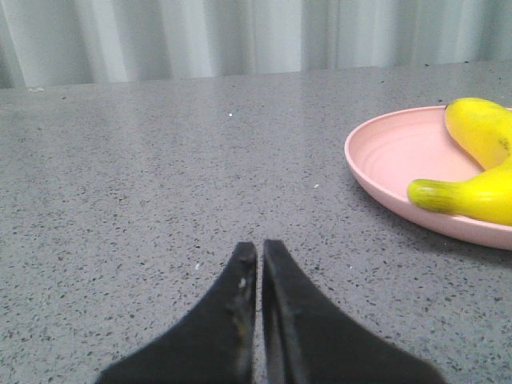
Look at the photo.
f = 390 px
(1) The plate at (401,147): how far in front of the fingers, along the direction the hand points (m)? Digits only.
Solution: 0.237
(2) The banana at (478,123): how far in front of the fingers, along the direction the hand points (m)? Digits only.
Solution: 0.193
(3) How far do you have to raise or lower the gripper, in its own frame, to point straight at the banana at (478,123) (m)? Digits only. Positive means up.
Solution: 0.004
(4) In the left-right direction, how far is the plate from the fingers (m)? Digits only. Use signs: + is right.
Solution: 0.131
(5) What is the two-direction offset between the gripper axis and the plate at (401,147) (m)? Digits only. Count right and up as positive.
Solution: 0.131, -0.027
